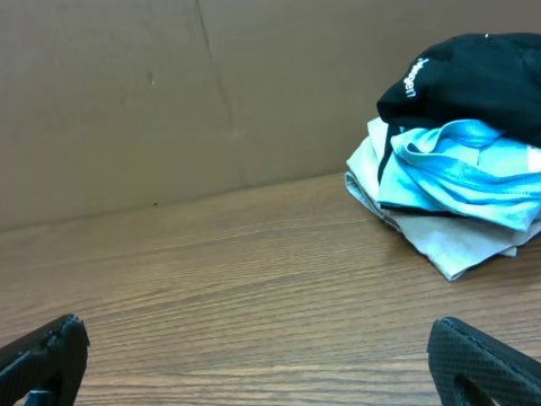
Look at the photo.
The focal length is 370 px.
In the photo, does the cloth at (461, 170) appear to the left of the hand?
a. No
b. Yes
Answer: a.
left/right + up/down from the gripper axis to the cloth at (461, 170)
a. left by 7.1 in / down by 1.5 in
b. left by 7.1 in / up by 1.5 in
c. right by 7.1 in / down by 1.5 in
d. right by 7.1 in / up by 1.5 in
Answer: c.
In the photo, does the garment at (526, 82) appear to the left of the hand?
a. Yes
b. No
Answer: b.
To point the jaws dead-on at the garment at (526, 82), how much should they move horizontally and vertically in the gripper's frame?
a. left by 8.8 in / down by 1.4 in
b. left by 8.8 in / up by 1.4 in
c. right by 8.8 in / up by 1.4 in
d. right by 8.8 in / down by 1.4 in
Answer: c.
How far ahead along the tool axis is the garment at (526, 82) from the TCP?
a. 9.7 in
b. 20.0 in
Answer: a.
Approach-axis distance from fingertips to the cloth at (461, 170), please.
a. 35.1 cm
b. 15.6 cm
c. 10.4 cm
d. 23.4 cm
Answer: d.
